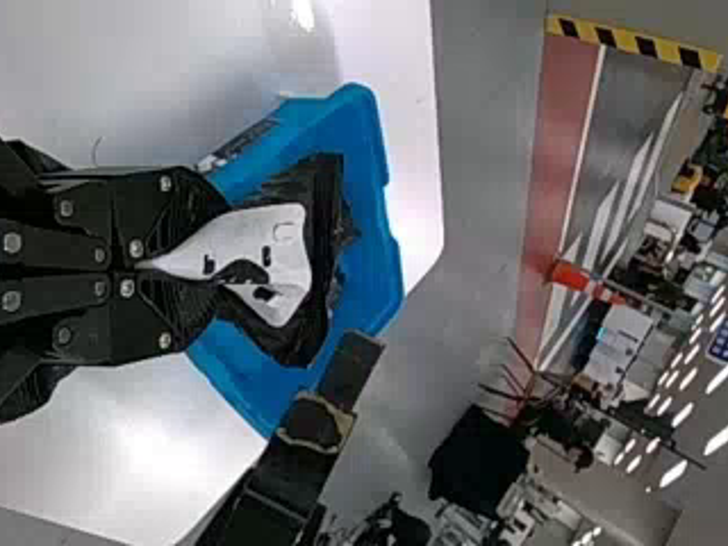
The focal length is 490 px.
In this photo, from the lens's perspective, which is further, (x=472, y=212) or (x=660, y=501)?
(x=660, y=501)

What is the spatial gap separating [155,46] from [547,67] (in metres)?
2.79

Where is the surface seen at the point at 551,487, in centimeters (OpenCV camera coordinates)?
(238.4, 273.7, 615.4)

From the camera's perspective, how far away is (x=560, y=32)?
235.4 centimetres

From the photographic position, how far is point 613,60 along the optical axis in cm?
341.9

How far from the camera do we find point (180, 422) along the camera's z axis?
0.51 meters

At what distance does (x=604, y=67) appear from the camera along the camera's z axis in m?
3.33

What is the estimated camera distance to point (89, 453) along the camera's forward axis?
43.8cm

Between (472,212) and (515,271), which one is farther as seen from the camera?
(515,271)

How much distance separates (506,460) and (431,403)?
3.794 feet

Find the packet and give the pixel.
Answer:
(278, 258)

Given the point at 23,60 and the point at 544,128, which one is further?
the point at 544,128

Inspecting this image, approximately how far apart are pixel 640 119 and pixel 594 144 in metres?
1.19

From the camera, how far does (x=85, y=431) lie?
1.391 ft

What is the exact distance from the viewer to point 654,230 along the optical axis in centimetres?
819.6

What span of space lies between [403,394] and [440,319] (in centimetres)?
57.9

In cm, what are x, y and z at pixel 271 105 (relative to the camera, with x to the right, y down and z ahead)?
(-7.9, -14.4, 42.4)

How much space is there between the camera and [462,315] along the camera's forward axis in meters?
3.49
